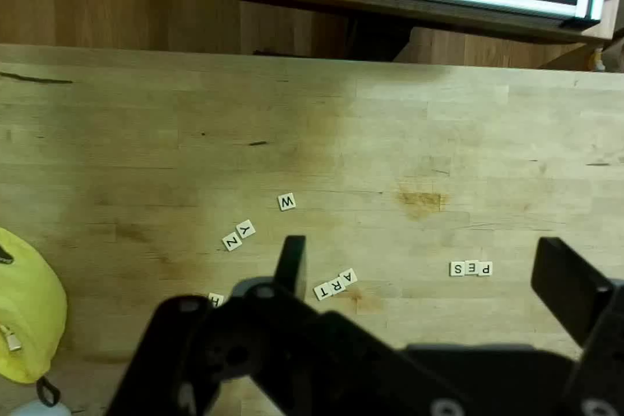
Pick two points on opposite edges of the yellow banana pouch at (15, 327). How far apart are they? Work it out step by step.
True span ≈ 17.3 cm
Edge pixels: (15, 236), (15, 381)
Span in the image = 381 − 236 = 145 px
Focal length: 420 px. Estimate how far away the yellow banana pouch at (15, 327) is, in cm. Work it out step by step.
Distance = focal length × true span / span in the image = 420 × 17.3 / 145 = 50.1 cm
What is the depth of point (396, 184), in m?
0.544
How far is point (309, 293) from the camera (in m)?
0.553
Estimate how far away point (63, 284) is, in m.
0.531
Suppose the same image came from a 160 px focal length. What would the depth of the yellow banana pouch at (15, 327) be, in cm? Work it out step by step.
Distance = focal length × true span / span in the image = 160 × 17.3 / 145 = 19.1 cm
